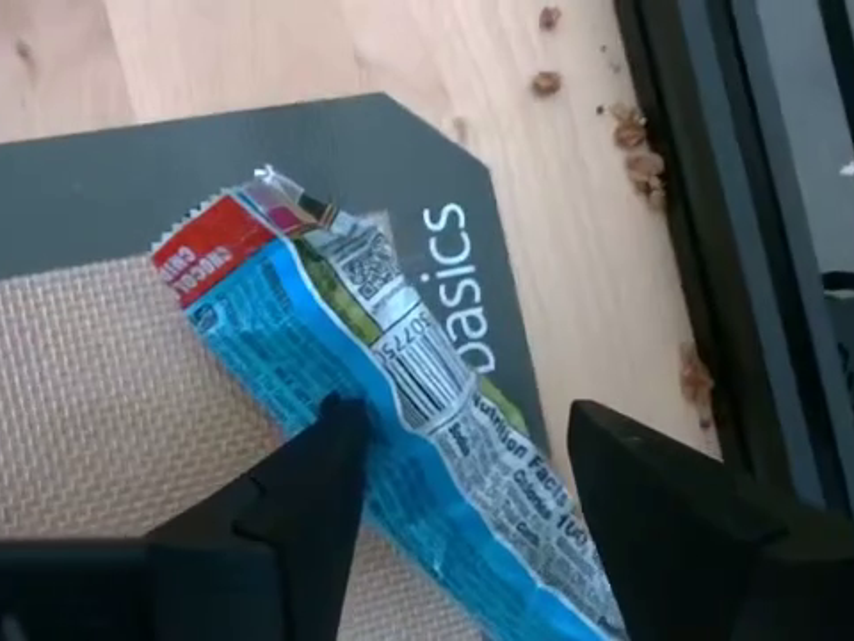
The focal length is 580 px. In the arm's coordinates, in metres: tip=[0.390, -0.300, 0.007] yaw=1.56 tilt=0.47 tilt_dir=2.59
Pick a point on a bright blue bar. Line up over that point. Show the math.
Bright blue bar: at (378, 401)
Going straight down, the gripper lands at: (453, 415)
Offset right in the image ≈ -0.020 m
Offset up in the image ≈ 0.006 m
Image right, in the arm's axes = (cos(yaw), sin(yaw)) = (cos(1.56), sin(1.56)) = (0.011, 1.000)
Image up, in the arm's axes = (-sin(yaw), cos(yaw)) = (-1.000, 0.011)
Move = offset right · image right + offset up · image up = -0.020 · (0.011, 1.000) + 0.006 · (-1.000, 0.011) = (-0.006, -0.020) m
New position = tip + move = (0.390, -0.300) + (-0.006, -0.020) = (0.384, -0.320) m
Distance to move = √((-0.006)² + (-0.020)²) = 0.021 m
Already lined up (within 0.02 m)? 0.021 ≥ 0.02, so no
